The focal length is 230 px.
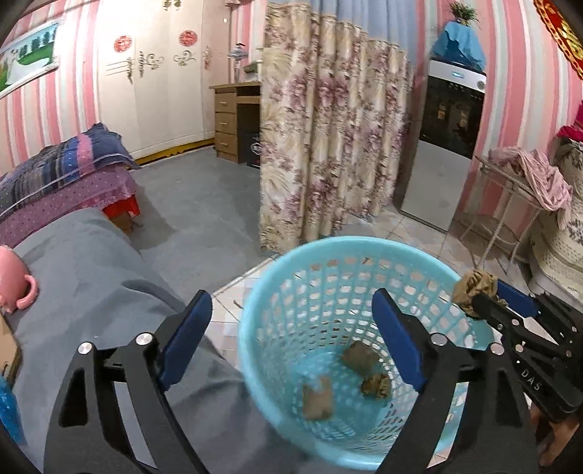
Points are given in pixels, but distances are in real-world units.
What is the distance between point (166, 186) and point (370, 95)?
5.029ft

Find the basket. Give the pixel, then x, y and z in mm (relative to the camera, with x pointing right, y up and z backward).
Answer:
(290, 267), at (-1, -32, -247)

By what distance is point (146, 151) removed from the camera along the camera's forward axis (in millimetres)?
1991

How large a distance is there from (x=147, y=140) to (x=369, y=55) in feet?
7.393

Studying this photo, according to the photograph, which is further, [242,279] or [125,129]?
[125,129]

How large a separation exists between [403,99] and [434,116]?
0.819ft

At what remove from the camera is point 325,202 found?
0.955m

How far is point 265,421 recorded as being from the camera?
0.397 feet

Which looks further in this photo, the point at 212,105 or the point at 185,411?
the point at 212,105

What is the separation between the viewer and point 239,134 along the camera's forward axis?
1.841 m

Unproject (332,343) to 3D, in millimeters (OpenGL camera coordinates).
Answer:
(71, -188, -372)

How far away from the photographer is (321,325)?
0.338 m

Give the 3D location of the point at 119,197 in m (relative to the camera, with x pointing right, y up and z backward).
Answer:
(-0.827, 0.186, -0.873)

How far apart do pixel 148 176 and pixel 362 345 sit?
211.4 cm

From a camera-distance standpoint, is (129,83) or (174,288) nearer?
(174,288)

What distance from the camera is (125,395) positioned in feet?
0.365

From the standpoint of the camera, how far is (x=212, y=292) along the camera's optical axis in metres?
0.832

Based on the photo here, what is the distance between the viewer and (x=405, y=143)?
135.1 centimetres
